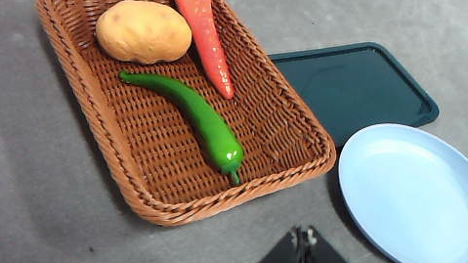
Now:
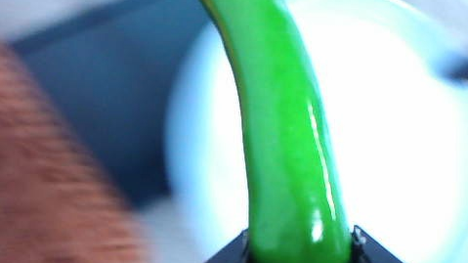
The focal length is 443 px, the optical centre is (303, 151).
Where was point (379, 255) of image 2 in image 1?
on the gripper
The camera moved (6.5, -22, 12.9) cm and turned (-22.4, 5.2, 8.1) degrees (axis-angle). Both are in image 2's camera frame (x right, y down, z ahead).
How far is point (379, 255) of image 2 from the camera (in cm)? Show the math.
In image 1: it moves with the camera, so can't triangulate
Estimated depth ≈ 11.2 cm
